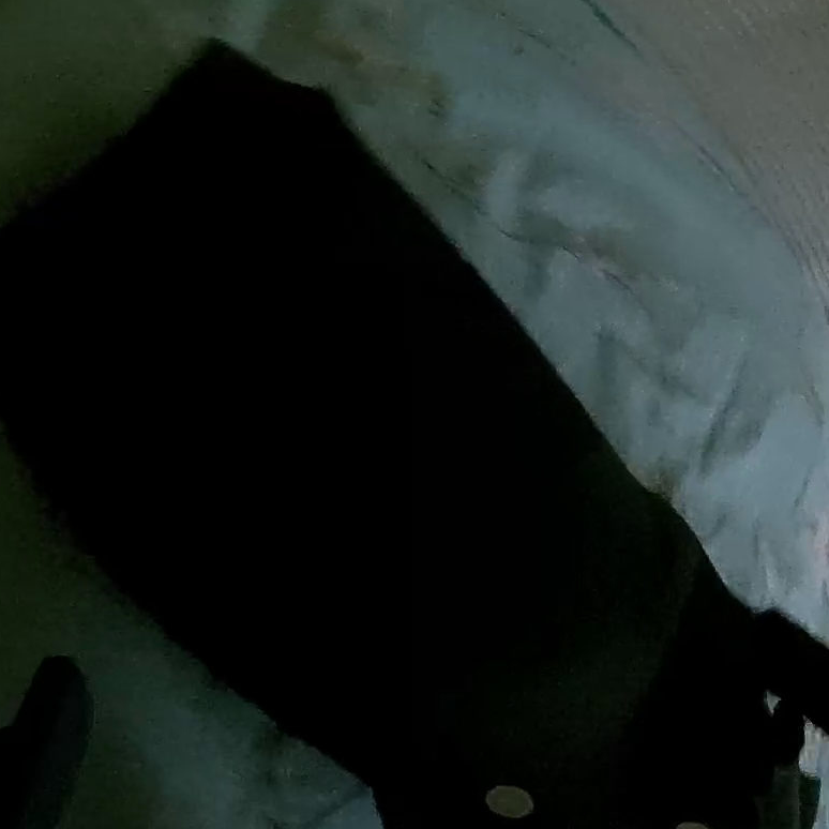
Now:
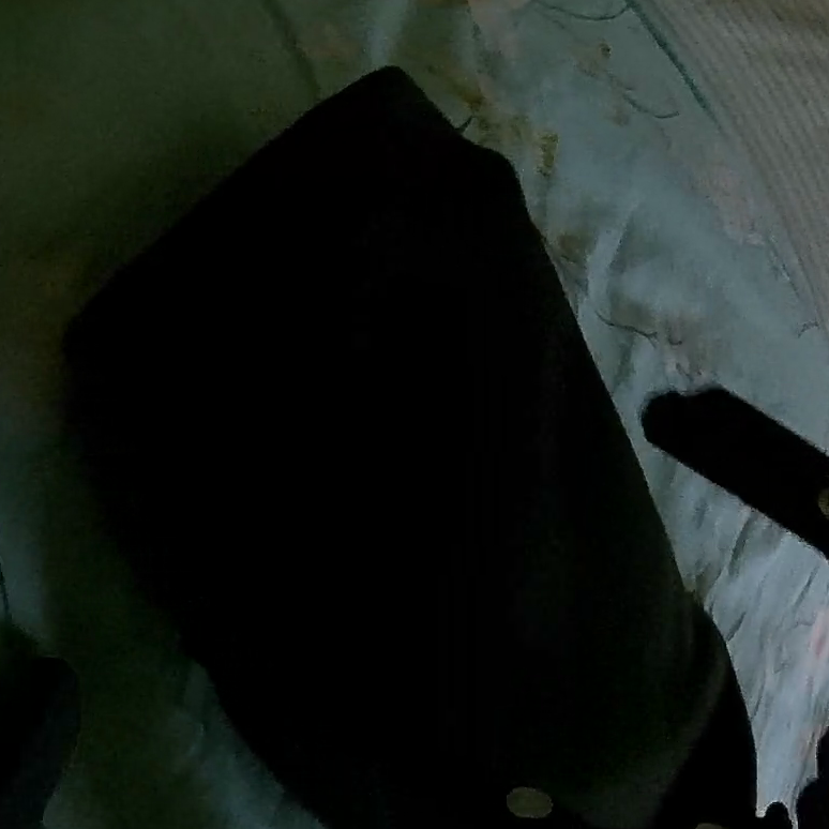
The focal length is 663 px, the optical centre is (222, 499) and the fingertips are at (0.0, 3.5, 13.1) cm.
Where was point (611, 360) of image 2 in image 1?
[522, 272]
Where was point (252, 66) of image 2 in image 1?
[113, 66]
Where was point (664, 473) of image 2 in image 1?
[601, 376]
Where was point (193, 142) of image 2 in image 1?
[59, 134]
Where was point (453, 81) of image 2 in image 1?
[324, 45]
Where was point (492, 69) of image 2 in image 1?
[371, 27]
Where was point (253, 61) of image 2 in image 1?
[115, 61]
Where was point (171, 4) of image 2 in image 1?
[47, 23]
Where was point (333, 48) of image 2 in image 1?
[191, 36]
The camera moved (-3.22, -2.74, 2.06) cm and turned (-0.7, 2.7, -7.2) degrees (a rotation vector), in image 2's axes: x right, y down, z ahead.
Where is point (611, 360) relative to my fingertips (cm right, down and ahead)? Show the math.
Match in image 1: (522, 272)
Lens distortion: too large to triangulate
Estimated depth ≈ 23.6 cm
Right of the camera ≈ 16.1 cm
Down from the camera ≈ -5.7 cm
From the fingertips = (right, down, depth) − fingertips = (16.1, -5.7, 23.6) − (0.0, 3.5, 13.1) = (16.1, -9.2, 10.5) cm
Between the fingers? no
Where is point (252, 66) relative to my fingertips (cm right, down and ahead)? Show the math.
Match in image 1: (113, 66)
Lens distortion: too large to triangulate
Estimated depth ≈ 15.7 cm
Right of the camera ≈ 0.8 cm
Down from the camera ≈ -12.1 cm
From the fingertips = (right, down, depth) − fingertips = (0.8, -12.1, 15.7) − (0.0, 3.5, 13.1) = (0.8, -15.6, 2.6) cm
Between the fingers? no
